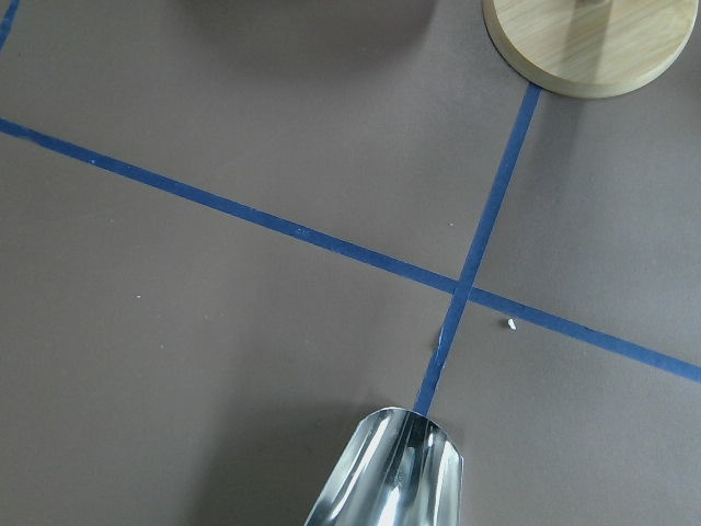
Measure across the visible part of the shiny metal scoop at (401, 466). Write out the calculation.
Physical span ≈ 8.3 cm
Edge pixels: (335, 466), (461, 466)
Apparent span = 461 - 335 = 126 px
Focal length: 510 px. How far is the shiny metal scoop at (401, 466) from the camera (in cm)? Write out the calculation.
Depth = focal length × physical span / apparent span = 510 × 8.3 / 126 = 33.6 cm
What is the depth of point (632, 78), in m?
0.351
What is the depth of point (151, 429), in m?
0.353
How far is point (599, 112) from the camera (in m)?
0.361
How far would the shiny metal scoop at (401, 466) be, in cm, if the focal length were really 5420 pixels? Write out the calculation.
Depth = focal length × physical span / apparent span = 5420 × 8.3 / 126 = 357.0 cm
